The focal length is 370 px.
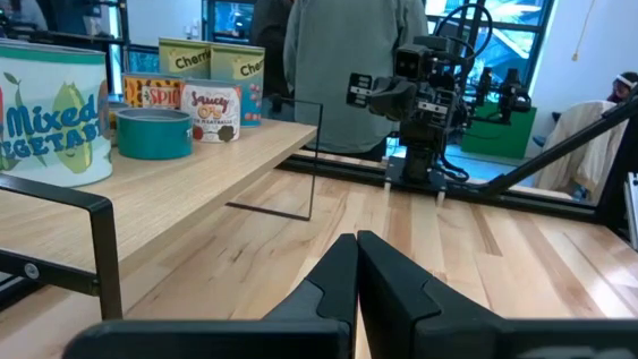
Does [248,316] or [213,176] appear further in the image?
[248,316]

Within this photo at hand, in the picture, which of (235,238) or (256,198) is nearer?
(235,238)

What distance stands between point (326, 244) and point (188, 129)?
0.258 meters

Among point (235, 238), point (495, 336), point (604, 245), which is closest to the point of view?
point (495, 336)

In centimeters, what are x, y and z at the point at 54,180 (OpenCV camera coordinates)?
(-16.7, 0.1, 23.0)

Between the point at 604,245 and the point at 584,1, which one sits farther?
the point at 584,1

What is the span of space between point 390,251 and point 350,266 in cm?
1.4

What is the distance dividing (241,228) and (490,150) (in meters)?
3.786

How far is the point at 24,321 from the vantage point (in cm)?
31.4

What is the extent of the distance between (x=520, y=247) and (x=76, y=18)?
4485 millimetres

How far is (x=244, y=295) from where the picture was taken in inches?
15.09

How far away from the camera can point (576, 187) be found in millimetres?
2617

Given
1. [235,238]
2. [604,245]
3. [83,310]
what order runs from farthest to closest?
[604,245]
[235,238]
[83,310]

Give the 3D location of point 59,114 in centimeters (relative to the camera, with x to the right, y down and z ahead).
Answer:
(-15.8, -3.9, 22.2)

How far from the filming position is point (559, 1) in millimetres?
3639

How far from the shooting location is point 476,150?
3.822 metres

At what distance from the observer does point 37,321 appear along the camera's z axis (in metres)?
0.316

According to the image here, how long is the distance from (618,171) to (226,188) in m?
0.727

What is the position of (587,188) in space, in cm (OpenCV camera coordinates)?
(181.9, 6.1, 245.1)

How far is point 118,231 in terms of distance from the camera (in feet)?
0.632

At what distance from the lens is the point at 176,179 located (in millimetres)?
272

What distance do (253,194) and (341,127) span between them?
77.1 cm

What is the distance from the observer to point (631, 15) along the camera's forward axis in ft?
11.391
